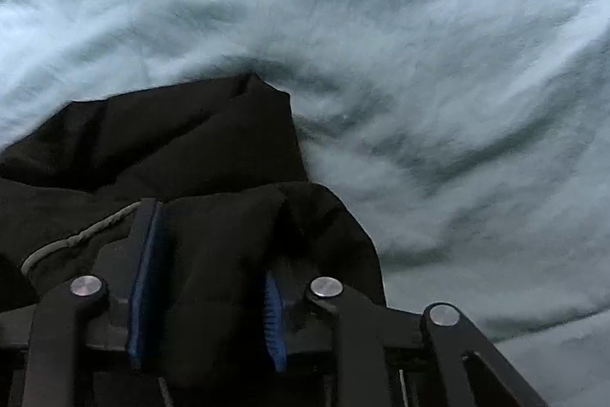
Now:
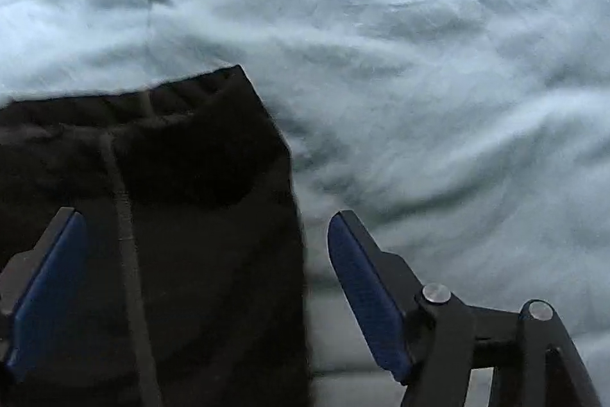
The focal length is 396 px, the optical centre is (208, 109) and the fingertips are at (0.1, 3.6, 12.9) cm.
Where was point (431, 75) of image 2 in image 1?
out of view
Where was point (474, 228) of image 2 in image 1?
[551, 170]
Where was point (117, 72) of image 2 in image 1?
[107, 62]
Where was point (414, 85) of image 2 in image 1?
[453, 7]
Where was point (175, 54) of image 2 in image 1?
[166, 27]
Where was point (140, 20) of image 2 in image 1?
out of view
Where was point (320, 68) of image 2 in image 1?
[339, 7]
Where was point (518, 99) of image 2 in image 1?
[576, 5]
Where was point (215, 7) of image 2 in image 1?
out of view
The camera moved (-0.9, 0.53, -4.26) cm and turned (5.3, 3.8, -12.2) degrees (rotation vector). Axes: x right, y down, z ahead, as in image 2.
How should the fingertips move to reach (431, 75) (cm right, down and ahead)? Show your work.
Match in image 1: out of view, so can't triangulate
Depth ≈ 20.3 cm
Right of the camera ≈ 12.9 cm
Down from the camera ≈ -2.0 cm
Offset = (right, down, depth) - fingertips = (12.9, -2.0, 20.3) - (0.1, 3.6, 12.9) = (12.8, -5.6, 7.4) cm
Would closing now pinch that exact spot? no
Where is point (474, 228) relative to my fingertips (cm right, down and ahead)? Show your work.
Match in image 1: (551, 170)
Lens distortion: too large to triangulate
Depth ≈ 17.3 cm
Right of the camera ≈ 14.6 cm
Down from the camera ≈ 6.5 cm
Offset = (right, down, depth) - fingertips = (14.6, 6.5, 17.3) - (0.1, 3.6, 12.9) = (14.5, 2.9, 4.4) cm
Would closing now pinch that exact spot? no
